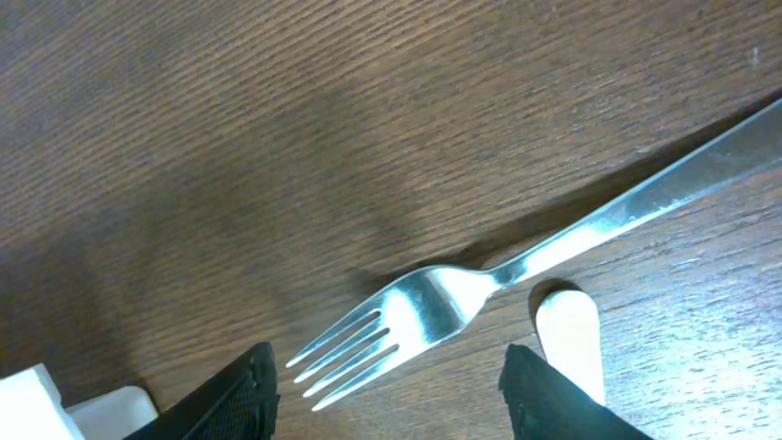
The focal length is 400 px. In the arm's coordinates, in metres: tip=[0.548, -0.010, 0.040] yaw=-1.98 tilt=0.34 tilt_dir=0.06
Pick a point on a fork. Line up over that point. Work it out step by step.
Fork: pixel (422, 309)
Where the gripper would land: (406, 305)
Error right in the picture: about 0.006 m
Error up in the picture: about -0.001 m
Picture right, in the arm's axes = (cos(yaw), sin(yaw)) = (cos(-1.98), sin(-1.98)) = (-0.398, -0.917)
Picture up, in the arm's axes = (-sin(yaw), cos(yaw)) = (0.917, -0.398)
Move = error right * picture right + error up * picture up = 0.006 * (-0.398, -0.917) + (-0.001) * (0.917, -0.398) = (-0.003, -0.005) m
Target = tip + move = (0.548, -0.010) + (-0.003, -0.005) = (0.545, -0.015) m
Distance to move = sqrt((-0.003)^2 + (-0.005)^2) = 0.006 m
Lined up to begin with (within 0.02 m)? 0.006 < 0.02, so yes
